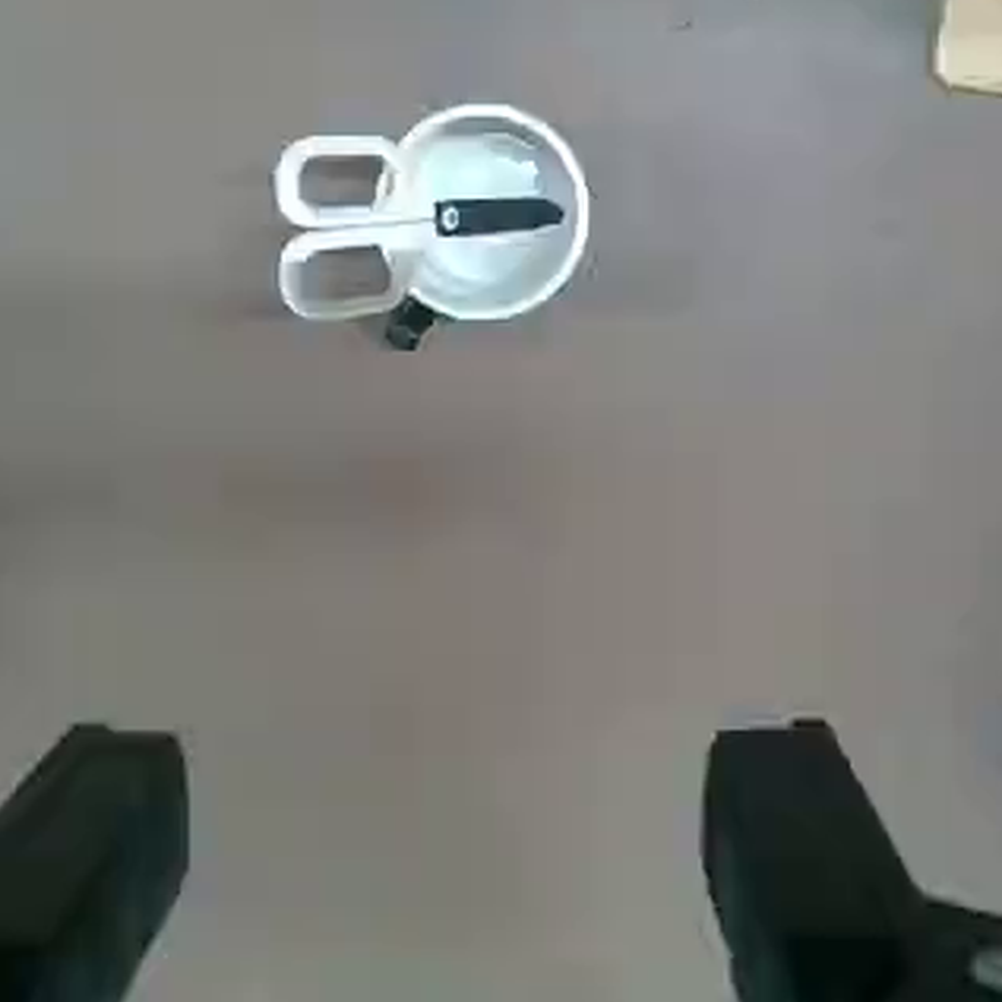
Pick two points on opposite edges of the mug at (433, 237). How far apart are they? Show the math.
Actual span: about 8.6 cm
Opposite edges: (411, 132), (450, 317)
Span in the image = sqrt((450 - 411)^2 + (317 - 132)^2) = 189 px
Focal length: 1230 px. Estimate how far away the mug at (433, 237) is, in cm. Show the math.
Distance from the camera = focal length * actual span / span in the image = 1230 * 8.6 / 189 = 56.0 cm
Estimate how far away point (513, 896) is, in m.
0.70
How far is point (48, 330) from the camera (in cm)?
64.5
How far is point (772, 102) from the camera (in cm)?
61.7
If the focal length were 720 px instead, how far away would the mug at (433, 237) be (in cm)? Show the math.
Distance from the camera = focal length * actual span / span in the image = 720 * 8.6 / 189 = 32.8 cm
